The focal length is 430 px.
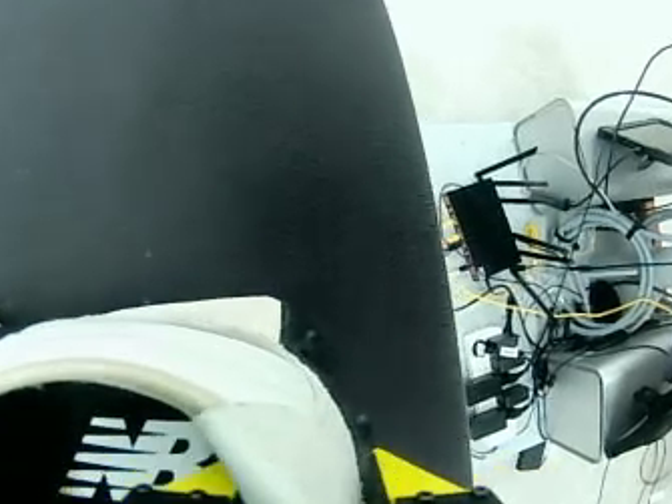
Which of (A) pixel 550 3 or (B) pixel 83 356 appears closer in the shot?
(B) pixel 83 356

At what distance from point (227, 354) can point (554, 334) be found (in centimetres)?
95.0

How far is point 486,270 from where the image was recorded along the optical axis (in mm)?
880

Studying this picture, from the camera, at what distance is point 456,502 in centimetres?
8.0

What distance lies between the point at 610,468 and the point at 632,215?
0.849 m

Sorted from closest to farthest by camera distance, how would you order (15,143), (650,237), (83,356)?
(83,356) → (15,143) → (650,237)

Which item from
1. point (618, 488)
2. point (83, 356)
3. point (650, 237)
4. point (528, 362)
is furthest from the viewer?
point (618, 488)

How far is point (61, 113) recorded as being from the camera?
0.158 metres

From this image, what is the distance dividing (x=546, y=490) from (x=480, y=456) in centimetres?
41.4

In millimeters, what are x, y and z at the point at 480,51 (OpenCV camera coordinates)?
(426, -596, 1094)

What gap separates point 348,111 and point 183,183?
78mm

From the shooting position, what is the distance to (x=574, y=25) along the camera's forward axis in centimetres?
121.2

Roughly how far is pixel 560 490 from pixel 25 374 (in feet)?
4.636

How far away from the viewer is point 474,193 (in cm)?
89.1

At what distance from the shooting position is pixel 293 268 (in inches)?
6.72

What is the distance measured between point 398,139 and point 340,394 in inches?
4.49

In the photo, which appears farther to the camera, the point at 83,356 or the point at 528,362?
the point at 528,362

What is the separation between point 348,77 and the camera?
184mm

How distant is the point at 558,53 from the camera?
1.167 m

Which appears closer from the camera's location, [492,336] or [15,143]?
[15,143]

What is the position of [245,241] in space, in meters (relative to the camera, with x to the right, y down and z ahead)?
(-0.036, -0.004, 0.168)

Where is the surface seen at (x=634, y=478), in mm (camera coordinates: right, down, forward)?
(1125, 774, 1093)

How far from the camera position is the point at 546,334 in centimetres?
87.5
